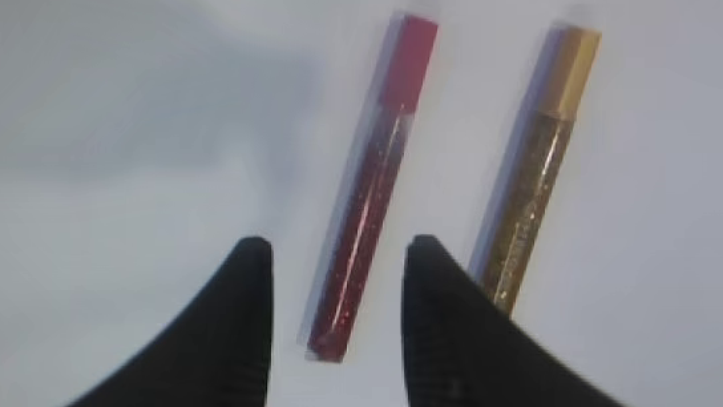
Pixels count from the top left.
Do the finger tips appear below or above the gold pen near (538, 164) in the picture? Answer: below
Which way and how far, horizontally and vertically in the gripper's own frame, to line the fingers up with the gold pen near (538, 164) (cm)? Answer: right 6.9 centimeters; down 2.5 centimeters
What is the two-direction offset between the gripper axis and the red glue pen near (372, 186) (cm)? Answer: right 1.3 centimeters; down 3.3 centimeters
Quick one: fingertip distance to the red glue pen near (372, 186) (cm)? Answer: 10.6 centimeters
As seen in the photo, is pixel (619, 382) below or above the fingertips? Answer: below
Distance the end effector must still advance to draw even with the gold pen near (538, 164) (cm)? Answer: 10.1 centimeters
